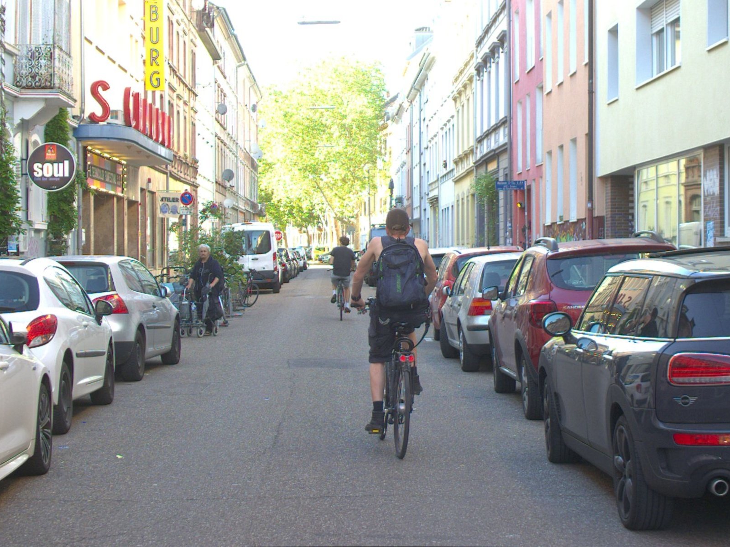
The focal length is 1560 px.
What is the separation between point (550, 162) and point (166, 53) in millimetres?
14454

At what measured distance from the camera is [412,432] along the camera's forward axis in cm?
1123

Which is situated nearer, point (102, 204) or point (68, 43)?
point (68, 43)

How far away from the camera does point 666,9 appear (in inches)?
1079

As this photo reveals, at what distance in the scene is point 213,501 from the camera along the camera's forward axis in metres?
9.29

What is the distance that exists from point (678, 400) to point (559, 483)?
243 centimetres

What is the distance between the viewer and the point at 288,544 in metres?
7.93

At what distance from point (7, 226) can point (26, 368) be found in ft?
66.3

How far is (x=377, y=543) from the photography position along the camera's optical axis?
8.05 meters

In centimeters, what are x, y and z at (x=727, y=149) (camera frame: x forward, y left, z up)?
(2276, -528, 179)

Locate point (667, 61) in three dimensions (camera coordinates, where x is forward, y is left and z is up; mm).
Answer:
(27499, -5331, 3717)

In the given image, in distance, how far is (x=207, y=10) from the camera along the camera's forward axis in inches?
2781

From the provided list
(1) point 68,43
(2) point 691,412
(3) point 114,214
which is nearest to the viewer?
(2) point 691,412

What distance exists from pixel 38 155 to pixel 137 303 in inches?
590

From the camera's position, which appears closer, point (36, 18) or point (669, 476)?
point (669, 476)

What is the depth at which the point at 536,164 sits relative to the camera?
46245 millimetres

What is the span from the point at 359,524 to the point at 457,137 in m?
68.7

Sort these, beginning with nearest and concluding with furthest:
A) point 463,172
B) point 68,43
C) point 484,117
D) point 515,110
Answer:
point 68,43 → point 515,110 → point 484,117 → point 463,172

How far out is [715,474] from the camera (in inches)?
302

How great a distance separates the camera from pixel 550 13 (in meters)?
42.0

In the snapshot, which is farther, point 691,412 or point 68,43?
point 68,43

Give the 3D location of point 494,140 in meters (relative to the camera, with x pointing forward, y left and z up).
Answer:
(57.96, -4.81, 4.90)

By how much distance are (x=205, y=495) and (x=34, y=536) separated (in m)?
1.42
